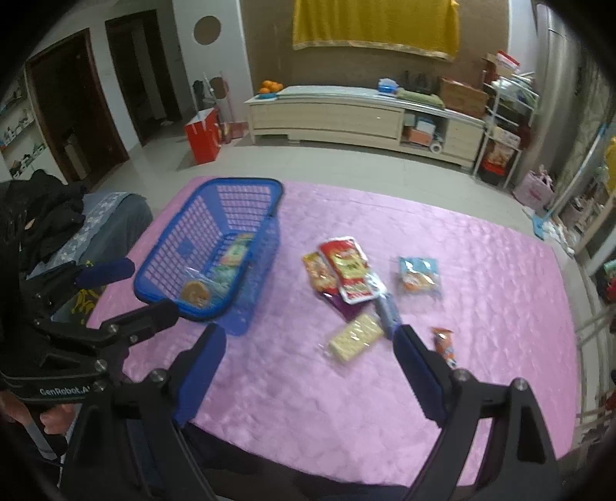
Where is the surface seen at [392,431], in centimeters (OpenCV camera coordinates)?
(11.4, 23.2, 24.6)

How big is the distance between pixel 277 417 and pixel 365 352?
0.521 ft

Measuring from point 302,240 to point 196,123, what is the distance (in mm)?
1453

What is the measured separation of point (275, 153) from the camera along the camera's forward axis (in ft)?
5.06

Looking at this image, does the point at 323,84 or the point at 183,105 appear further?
the point at 183,105

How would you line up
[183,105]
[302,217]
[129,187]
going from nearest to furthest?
1. [302,217]
2. [129,187]
3. [183,105]

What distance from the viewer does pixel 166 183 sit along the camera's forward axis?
149.0cm

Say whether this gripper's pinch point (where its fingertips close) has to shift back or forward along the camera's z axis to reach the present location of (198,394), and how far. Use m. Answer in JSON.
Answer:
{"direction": "back", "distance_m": 0.056}

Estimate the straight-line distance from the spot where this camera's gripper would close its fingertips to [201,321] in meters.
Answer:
0.16

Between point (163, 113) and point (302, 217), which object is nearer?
point (302, 217)

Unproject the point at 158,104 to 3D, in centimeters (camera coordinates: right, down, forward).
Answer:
(-235.0, -246.4, 250.6)

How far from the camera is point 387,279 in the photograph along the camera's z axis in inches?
15.59

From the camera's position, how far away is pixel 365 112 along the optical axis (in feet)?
4.17

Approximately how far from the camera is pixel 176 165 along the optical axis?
1644 mm

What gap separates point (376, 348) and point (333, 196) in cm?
35.6

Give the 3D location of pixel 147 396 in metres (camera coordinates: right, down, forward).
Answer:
(-0.054, 0.045, 0.055)

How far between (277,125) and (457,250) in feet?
5.08

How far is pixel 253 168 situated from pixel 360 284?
1325mm

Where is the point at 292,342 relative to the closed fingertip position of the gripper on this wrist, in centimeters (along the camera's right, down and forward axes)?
(-2.5, 8.4, 21.0)

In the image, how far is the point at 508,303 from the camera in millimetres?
335

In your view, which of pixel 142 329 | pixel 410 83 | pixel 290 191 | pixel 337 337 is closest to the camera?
pixel 142 329

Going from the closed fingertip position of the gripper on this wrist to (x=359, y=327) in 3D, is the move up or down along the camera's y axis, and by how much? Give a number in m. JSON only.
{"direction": "down", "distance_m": 0.060}

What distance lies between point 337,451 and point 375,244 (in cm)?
36.3

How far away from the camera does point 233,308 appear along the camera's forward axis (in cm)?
27.3

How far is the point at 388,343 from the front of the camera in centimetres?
32.7

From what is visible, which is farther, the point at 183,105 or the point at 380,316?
the point at 183,105

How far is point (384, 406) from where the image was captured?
0.27m
